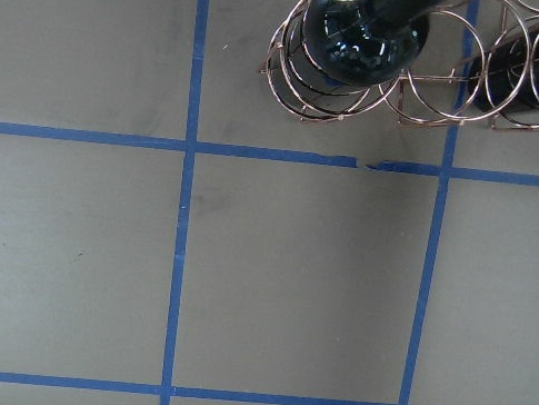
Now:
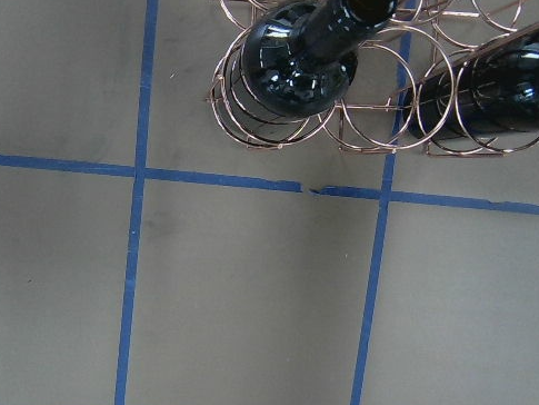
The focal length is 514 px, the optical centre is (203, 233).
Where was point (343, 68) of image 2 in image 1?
[415, 33]
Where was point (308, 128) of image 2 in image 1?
[368, 100]
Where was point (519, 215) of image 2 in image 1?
out of view
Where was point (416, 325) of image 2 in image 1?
[473, 307]
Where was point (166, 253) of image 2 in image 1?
[215, 228]
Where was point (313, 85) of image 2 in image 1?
[382, 50]
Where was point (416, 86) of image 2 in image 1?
[485, 54]
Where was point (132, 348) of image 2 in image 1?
[181, 323]
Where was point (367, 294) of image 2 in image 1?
[422, 274]
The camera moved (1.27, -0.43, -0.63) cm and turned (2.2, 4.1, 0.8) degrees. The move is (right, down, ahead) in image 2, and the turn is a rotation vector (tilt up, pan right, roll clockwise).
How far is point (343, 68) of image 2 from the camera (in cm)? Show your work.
Same point in image 1: (415, 33)
Lens distortion: small
Corrected for the turn = (415, 33) rotated by (-2.2, -4.1, -0.8) degrees = (368, 58)
Disparity in x = 368 - 343 = 25 px
Pixels from centre = 368 - 203 = 165 px
Depth = (focal length * move right - pixels from centre * move ahead) / disparity = (514 * 1.27 - 165 * (-0.63)) / 25 = (652.78 - (-103.95)) / 25 = 756.73 / 25 = 30.3 cm
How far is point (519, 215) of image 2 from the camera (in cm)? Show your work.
Same point in image 1: out of view, so can't triangulate
Depth by eye ~ 51.4 cm
